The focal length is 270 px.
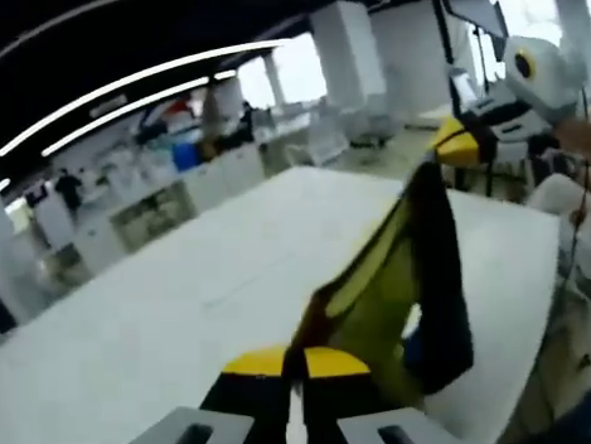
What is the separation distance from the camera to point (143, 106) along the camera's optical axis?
5617 mm

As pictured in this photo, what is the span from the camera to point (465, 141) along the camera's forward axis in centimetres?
19.6

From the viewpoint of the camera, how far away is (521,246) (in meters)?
0.443

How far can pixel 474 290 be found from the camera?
403mm

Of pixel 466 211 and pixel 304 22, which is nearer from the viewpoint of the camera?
pixel 466 211

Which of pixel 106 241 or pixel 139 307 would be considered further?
pixel 106 241

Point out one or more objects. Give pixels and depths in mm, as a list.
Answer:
- large white table [130, 341]: 506 mm

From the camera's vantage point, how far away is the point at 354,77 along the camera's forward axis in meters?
3.790

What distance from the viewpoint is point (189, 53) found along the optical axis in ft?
14.505

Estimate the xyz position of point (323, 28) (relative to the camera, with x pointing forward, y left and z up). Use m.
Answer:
(3.633, -0.476, 3.265)

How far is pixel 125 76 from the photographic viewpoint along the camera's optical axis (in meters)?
3.770

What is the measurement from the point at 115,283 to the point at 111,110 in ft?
20.004

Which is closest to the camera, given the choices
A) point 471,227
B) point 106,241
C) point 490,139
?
point 490,139

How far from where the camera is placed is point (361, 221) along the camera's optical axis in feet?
2.399

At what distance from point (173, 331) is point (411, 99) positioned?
5.274 meters

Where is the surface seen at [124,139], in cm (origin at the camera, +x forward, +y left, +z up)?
(556.6, 433.7, 214.8)

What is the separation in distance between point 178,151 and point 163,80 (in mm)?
4593

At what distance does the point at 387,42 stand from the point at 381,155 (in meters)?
2.539
